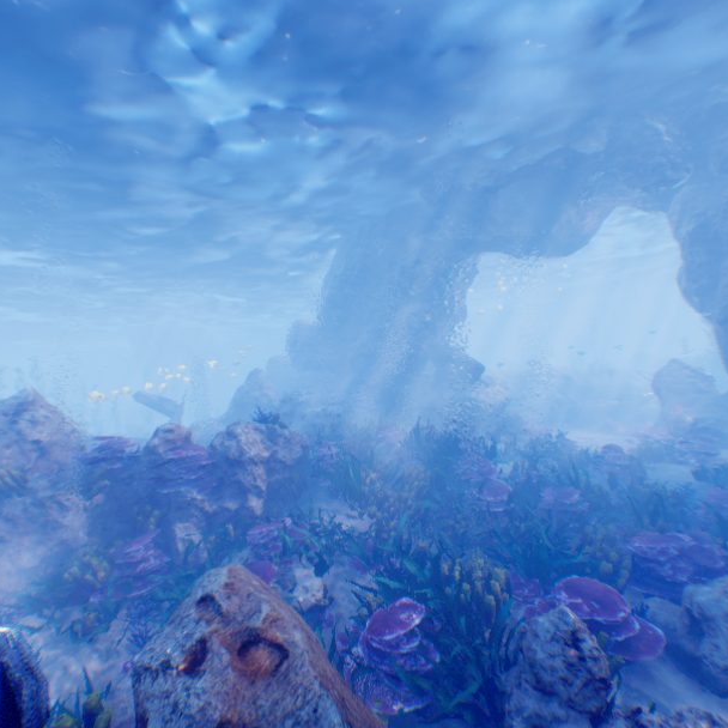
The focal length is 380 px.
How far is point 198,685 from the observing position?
3.21 meters

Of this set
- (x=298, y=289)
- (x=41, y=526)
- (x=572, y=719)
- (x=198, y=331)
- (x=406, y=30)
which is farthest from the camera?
(x=198, y=331)

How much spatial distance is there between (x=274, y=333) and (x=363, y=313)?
49.0 metres

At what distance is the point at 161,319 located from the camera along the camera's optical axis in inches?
1746

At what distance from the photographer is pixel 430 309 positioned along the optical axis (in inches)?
834

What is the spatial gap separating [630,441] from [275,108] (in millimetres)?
19768

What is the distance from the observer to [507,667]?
5255 mm

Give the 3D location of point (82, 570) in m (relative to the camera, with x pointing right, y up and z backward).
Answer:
(-5.27, -3.85, -7.04)

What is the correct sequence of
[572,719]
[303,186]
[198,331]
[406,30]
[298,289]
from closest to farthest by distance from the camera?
[572,719]
[406,30]
[303,186]
[298,289]
[198,331]

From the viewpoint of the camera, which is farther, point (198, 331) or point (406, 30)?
point (198, 331)

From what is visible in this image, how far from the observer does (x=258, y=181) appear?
52.6ft

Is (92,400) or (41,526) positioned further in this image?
(92,400)

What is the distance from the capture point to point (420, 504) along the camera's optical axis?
8817mm

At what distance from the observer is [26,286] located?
88.5 feet

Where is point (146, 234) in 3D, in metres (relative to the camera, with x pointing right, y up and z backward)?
(-11.57, 6.91, -20.13)

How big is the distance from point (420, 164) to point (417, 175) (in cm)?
88

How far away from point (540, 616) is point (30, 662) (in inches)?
199

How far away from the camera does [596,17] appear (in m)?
9.87

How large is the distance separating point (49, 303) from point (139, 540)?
34.5m

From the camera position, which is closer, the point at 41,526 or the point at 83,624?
the point at 83,624

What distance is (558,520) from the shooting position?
9615mm

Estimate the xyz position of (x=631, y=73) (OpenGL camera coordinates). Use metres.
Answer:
(8.29, 9.02, -12.07)

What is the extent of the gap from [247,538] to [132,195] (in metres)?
15.2
